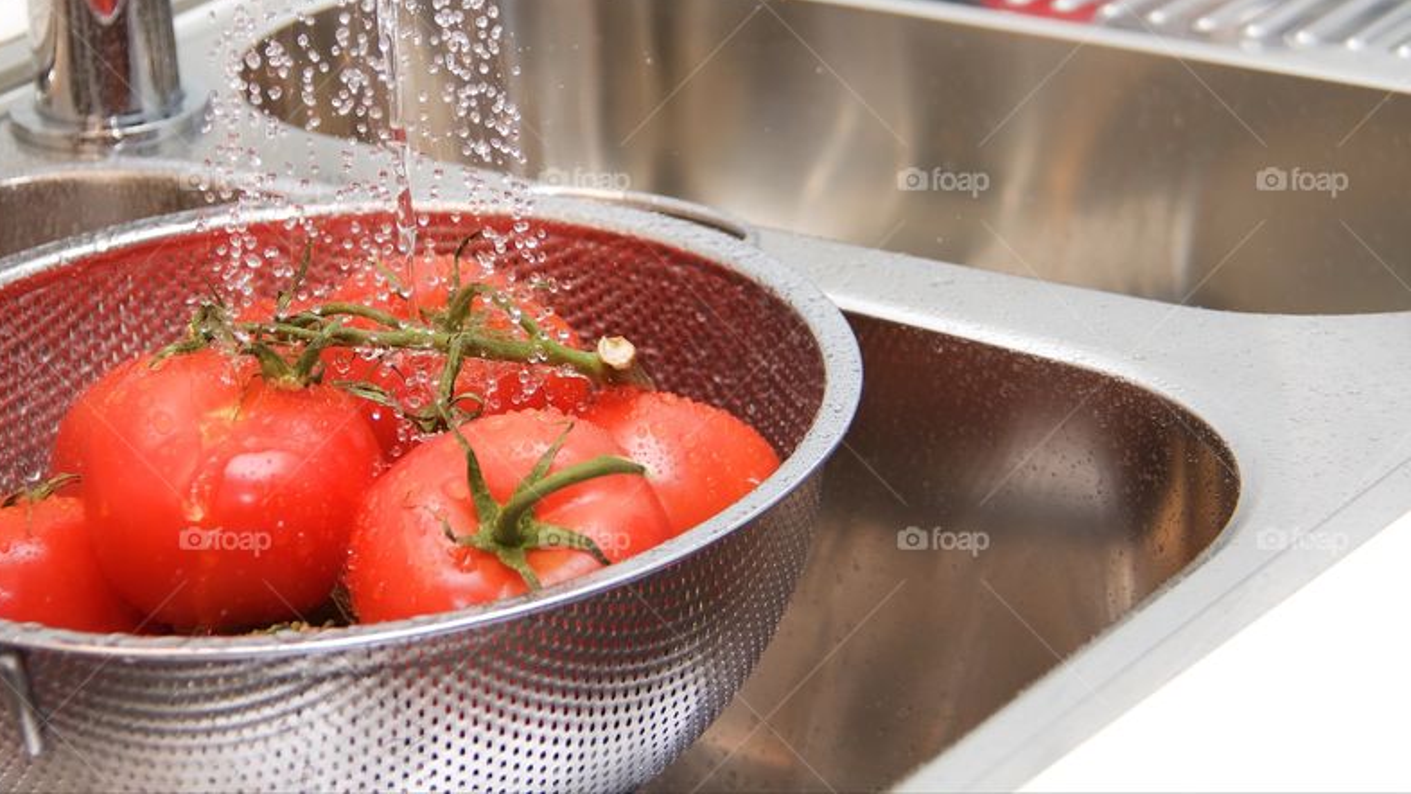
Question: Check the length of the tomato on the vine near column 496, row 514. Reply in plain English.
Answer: My estimate is 63 millimetres.

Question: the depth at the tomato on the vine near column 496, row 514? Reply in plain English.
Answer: 732 millimetres from the camera.

